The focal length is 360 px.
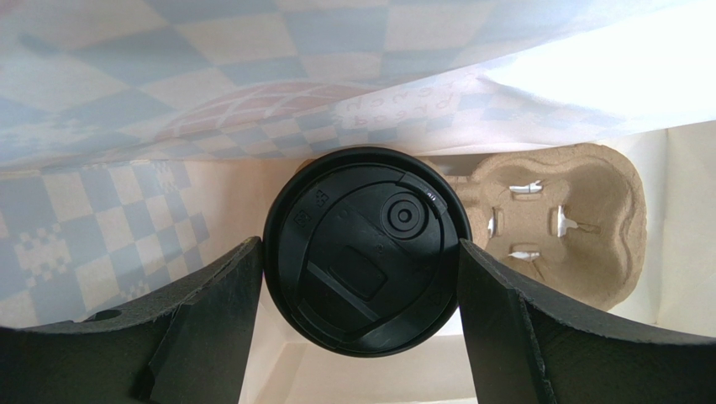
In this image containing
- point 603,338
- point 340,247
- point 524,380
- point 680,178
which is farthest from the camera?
point 680,178

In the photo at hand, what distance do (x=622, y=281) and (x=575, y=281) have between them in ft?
0.10

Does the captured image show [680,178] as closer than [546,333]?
No

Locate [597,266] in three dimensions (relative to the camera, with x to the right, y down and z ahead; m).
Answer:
(0.152, 0.040, 0.235)

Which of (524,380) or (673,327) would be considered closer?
(524,380)

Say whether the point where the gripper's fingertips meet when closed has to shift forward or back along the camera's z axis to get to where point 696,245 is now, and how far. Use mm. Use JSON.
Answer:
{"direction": "forward", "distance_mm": 84}

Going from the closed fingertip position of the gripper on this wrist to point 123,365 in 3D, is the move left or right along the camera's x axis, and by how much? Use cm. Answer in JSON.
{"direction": "left", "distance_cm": 3.8}

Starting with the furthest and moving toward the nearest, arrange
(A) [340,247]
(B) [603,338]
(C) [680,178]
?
(C) [680,178] > (A) [340,247] > (B) [603,338]

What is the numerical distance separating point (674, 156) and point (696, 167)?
0.051 feet

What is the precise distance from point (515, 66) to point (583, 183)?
162mm

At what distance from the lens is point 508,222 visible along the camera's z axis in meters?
0.25

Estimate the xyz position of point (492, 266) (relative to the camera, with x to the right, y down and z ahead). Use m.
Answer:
(0.040, 0.019, 0.113)

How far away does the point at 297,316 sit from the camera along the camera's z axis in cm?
14.0

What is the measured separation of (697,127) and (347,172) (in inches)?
9.46

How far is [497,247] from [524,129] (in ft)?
0.38

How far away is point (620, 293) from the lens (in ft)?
0.72

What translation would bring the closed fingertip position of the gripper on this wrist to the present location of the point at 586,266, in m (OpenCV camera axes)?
(0.150, 0.023, 0.093)

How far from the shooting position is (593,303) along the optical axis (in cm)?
23.1

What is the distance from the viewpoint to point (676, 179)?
0.24 m

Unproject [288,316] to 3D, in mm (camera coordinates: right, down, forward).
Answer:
(-29, 44, 142)

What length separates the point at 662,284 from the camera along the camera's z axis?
258 millimetres

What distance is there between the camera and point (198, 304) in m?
0.09

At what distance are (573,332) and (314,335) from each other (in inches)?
3.88

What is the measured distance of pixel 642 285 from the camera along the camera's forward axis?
262 millimetres

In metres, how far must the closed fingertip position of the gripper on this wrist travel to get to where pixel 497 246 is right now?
0.14

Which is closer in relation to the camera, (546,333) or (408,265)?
(546,333)

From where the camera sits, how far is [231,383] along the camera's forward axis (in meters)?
0.11
